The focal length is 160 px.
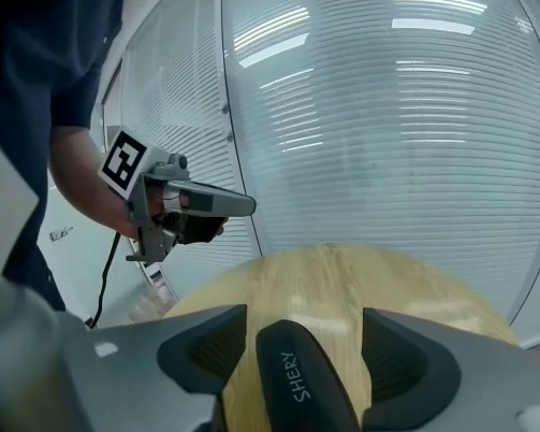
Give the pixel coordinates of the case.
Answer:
[305, 409]

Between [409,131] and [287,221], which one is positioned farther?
[287,221]

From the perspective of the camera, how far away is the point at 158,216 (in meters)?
0.182

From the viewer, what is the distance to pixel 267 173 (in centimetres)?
50.8

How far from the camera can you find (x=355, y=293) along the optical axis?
0.241 metres

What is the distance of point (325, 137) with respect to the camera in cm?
38.8

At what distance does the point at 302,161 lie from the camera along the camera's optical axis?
0.441 metres

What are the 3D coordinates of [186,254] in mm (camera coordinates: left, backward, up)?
(509, -940, -220)

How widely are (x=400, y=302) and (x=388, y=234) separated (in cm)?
23.7

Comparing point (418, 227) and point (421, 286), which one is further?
point (418, 227)

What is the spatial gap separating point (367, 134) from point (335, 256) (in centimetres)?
31.6

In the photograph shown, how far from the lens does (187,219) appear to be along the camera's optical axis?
0.207 m

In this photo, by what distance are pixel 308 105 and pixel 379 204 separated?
0.324 m

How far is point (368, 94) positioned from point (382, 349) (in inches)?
18.74

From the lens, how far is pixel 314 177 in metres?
0.438

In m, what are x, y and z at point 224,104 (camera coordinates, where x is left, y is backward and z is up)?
(0.163, -0.506, 0.376)

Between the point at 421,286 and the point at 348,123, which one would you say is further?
the point at 348,123

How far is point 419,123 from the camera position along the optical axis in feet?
0.845
